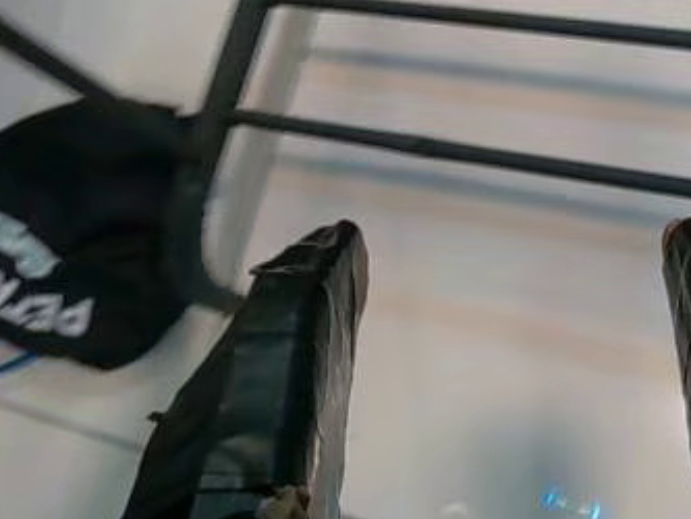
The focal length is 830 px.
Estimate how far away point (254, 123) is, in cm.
66.9
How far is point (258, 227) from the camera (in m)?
0.77
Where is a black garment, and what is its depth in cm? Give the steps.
Pixel: (25, 246)
Edge pixels: (4, 339), (18, 123)
Apparent span = sqrt((18 - 4)^2 + (339 - 123)^2) = 216 px
Real span ≈ 21.1 cm
Distance = focal length * real span / apparent span = 830 * 21.1 / 216 = 81.1 cm
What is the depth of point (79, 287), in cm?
75.8
